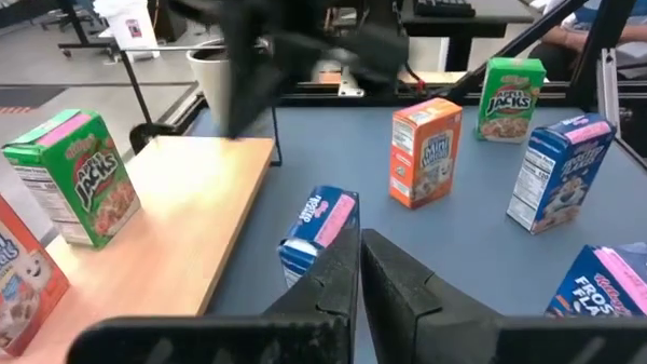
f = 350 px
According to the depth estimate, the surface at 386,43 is 8.4in from the camera.
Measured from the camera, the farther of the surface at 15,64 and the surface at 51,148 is the surface at 15,64.
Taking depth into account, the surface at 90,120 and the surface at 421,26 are 34.4in apart.
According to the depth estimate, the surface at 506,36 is 37.3in from the camera.
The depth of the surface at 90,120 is 13.1in.
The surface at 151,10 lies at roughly 126.3in from the camera.
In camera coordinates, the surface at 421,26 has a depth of 37.6in.
